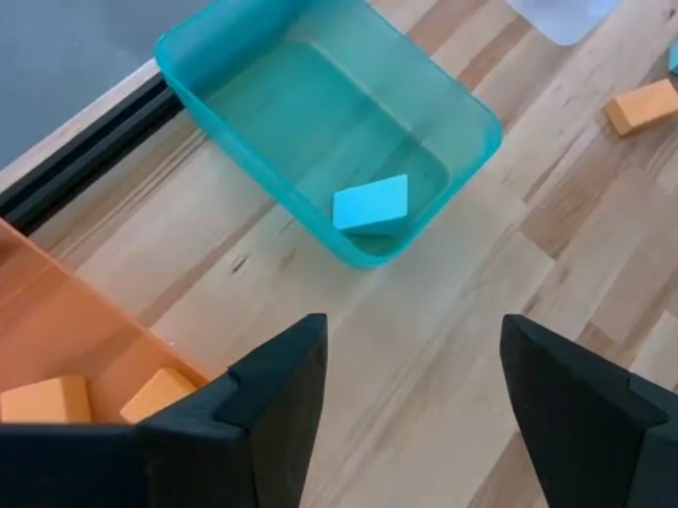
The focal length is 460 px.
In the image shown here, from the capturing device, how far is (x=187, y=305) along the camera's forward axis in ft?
0.972

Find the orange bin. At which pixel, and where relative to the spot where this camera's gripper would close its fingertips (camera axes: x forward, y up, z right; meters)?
(10, 325), offset (0.176, -0.022, -0.212)

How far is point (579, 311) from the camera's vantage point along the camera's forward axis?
1.034 ft

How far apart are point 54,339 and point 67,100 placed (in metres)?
0.166

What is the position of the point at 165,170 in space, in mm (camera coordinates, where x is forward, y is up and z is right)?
(318, 56, -115)

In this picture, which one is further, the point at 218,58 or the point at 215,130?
the point at 218,58

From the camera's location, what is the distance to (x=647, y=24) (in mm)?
391

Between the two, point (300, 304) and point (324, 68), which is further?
point (324, 68)

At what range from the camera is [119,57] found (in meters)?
0.348

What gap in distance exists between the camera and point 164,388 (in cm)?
25.5

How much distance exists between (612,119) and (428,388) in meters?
0.268

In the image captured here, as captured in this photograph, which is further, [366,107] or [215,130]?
[366,107]

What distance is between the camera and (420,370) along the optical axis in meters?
0.296

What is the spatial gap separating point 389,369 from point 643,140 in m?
0.286

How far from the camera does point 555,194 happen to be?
33.9 cm

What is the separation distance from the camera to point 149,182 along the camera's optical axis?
31.5cm

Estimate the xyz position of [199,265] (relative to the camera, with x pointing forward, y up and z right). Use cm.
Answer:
(30.3, -0.8, -8.9)

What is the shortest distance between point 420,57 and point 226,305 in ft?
0.649
